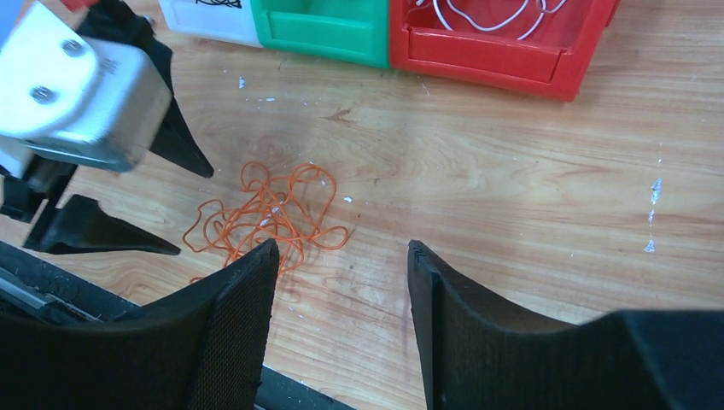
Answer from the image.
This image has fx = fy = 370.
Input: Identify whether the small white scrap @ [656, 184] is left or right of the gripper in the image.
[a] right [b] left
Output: a
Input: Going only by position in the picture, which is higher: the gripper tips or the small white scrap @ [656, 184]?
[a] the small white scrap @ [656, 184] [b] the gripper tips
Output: a
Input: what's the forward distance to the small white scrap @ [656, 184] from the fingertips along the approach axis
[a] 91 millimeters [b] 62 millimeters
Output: b
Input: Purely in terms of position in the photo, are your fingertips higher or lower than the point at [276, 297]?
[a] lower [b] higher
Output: b
